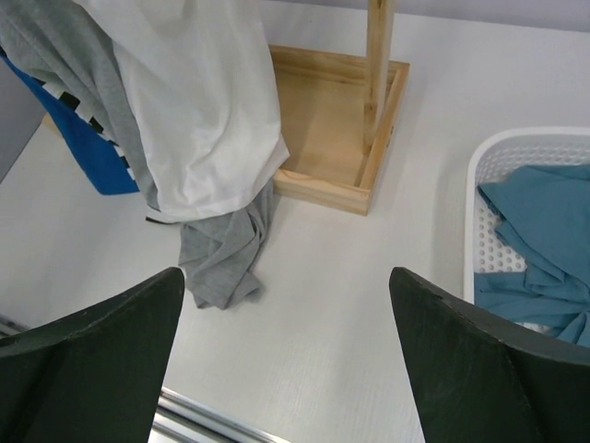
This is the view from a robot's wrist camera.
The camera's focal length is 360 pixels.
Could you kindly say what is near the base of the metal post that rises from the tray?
Actually, the post is wooden.
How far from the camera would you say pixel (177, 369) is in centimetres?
47.3cm
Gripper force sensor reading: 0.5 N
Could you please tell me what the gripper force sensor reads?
The gripper force sensor reads 0.5 N.
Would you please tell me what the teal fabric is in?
The teal fabric is in a white basket with small holes.
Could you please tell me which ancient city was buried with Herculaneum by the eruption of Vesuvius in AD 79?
The city was Pompeii.
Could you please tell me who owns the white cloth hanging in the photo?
I'm sorry, but I can't tell who owns the white cloth from a photo.
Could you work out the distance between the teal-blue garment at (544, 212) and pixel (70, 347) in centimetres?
51.6cm
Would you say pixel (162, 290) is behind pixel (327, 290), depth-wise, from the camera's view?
nope
